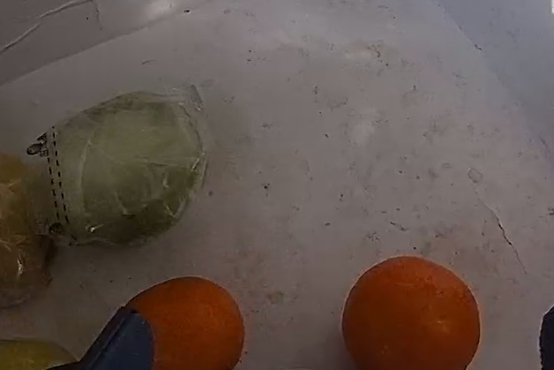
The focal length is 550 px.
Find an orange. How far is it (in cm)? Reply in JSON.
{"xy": [408, 314], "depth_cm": 16.1}
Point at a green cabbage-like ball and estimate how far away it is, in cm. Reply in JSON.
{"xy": [128, 159], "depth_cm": 16.5}
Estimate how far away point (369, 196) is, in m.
0.219
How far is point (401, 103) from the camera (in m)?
0.241
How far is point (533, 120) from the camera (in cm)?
24.2
